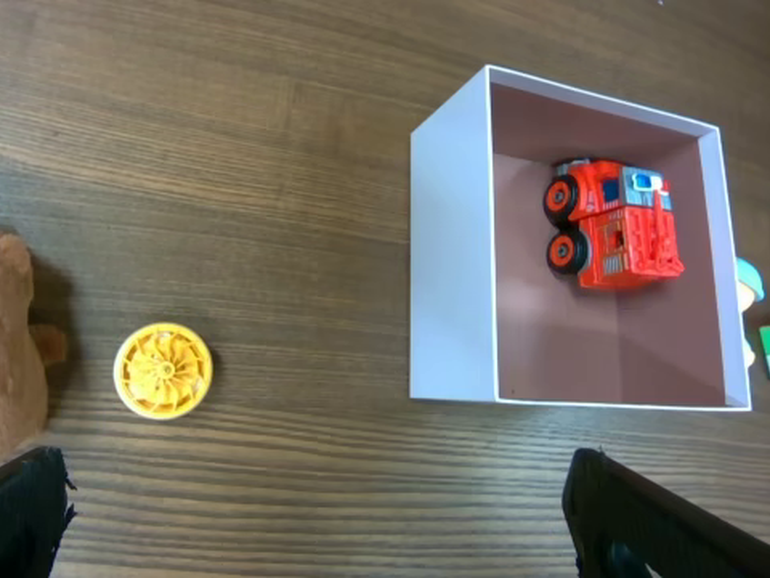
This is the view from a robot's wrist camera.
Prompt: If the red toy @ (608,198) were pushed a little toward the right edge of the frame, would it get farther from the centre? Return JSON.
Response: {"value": "yes"}

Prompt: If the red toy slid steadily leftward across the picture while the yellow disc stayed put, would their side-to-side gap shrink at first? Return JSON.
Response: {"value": "yes"}

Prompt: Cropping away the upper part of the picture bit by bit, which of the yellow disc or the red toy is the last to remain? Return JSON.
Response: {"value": "the yellow disc"}

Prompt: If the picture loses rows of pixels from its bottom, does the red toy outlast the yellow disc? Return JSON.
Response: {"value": "yes"}

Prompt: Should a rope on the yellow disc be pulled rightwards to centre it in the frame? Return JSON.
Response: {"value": "yes"}

